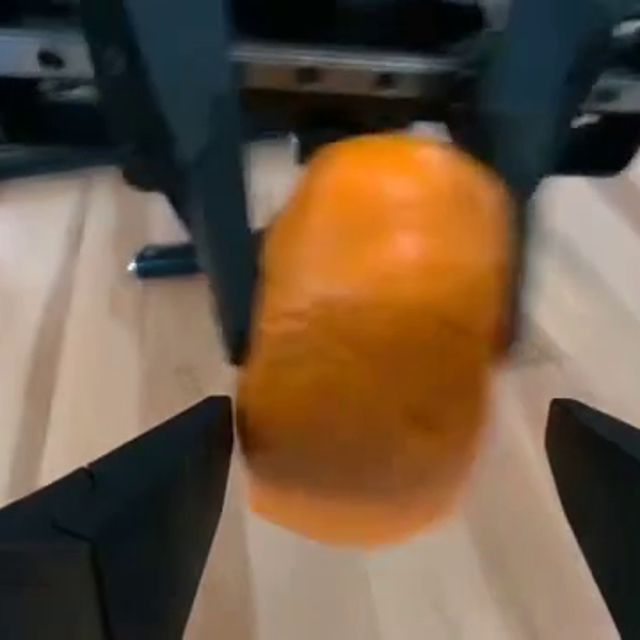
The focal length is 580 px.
you're the gripper. is the orange fruit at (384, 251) less than 1.8 centimetres from your fingertips? Answer: No.
